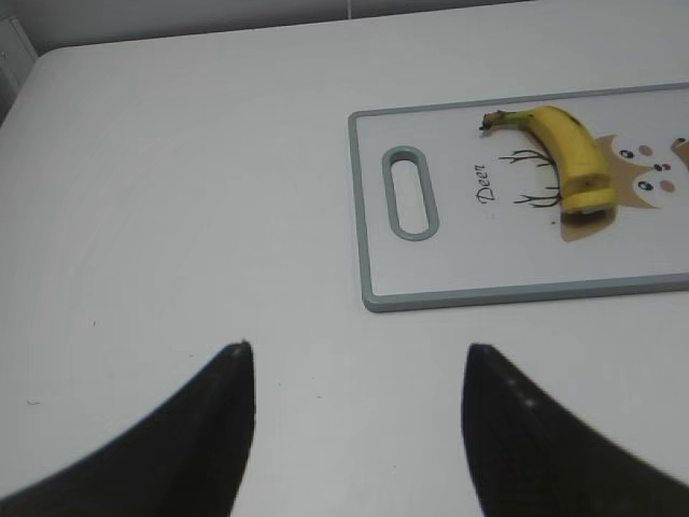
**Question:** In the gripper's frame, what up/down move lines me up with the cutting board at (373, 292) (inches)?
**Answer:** Down: 4.0 inches

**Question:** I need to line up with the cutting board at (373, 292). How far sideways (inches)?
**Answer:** Right: 0.6 inches

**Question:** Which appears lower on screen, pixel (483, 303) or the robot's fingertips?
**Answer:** The robot's fingertips

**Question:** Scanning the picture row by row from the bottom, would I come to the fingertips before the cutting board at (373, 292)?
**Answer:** Yes

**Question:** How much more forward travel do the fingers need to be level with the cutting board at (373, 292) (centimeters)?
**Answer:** 25.9 centimeters

